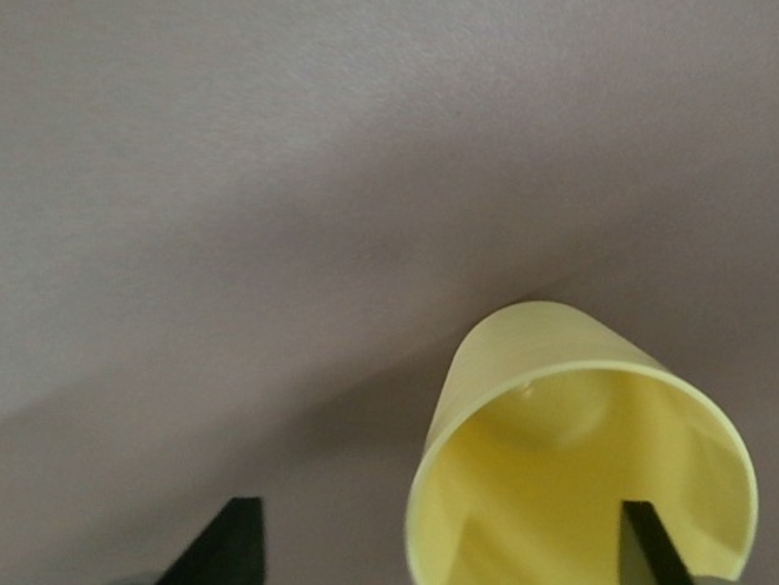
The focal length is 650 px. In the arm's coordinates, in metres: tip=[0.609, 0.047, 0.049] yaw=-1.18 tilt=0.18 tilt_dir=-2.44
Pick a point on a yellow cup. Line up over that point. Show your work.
Yellow cup: pixel (559, 423)
Where the gripper would land: (444, 516)
Offset right in the picture ≈ 0.039 m
Offset up in the picture ≈ -0.007 m, after correcting for the viewing angle (in raw pixels, the point is above the landing spot)
Picture right, in the arm's axes = (cos(yaw), sin(yaw)) = (cos(-1.18), sin(-1.18)) = (0.381, -0.925)
Picture up, in the arm's axes = (-sin(yaw), cos(yaw)) = (0.925, 0.381)
Move = offset right · picture right + offset up · picture up = 0.039 · (0.381, -0.925) + (-0.007) · (0.925, 0.381) = (0.008, -0.039) m
Goal = tip + move = (0.609, 0.047) + (0.008, -0.039) = (0.617, 0.008) m
Distance to move = √(0.008² + (-0.039)²) = 0.040 m
Already lined up (within 0.02 m)? 0.040 ≥ 0.02, so no
